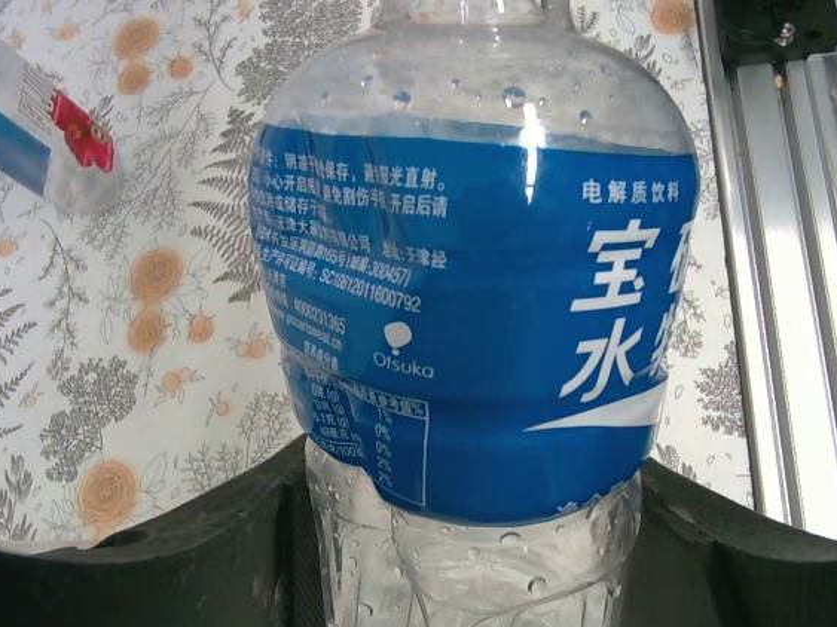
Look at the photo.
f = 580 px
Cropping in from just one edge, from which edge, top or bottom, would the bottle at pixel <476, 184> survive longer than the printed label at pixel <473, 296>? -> bottom
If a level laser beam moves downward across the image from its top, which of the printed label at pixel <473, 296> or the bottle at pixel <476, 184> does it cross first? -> the bottle
